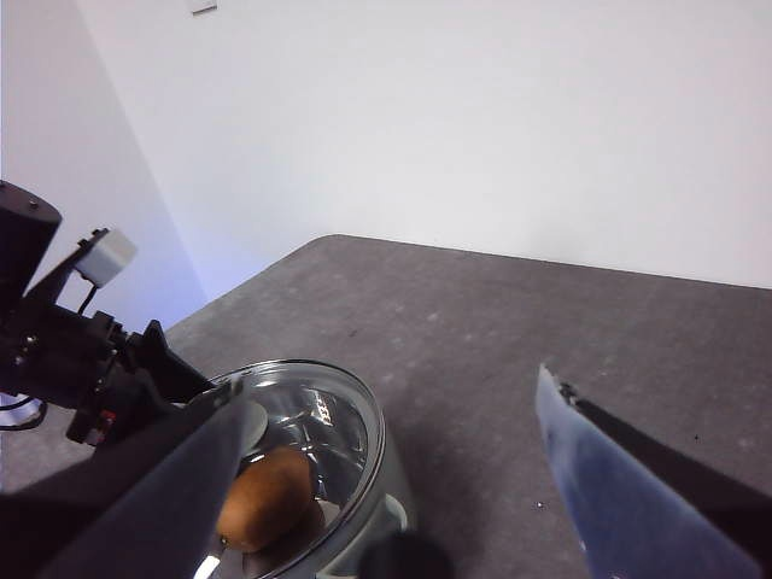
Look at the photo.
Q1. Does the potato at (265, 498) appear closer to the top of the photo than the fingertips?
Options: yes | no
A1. no

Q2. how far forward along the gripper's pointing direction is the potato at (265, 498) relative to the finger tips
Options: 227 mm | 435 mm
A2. 227 mm

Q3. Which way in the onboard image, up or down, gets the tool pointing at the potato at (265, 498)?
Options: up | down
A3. down

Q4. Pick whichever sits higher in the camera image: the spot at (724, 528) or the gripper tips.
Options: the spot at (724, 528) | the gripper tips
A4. the gripper tips

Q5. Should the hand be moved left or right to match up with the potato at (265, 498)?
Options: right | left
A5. left

